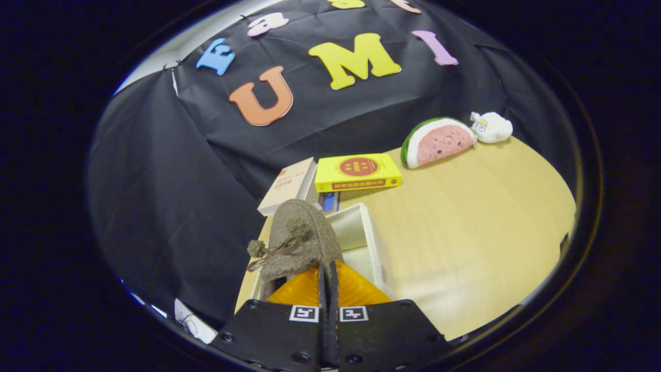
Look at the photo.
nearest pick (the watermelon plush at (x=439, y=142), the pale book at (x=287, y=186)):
watermelon plush
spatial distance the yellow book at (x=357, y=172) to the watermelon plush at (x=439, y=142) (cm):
30.2
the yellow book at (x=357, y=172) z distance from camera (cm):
51.6
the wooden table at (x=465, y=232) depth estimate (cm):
26.6
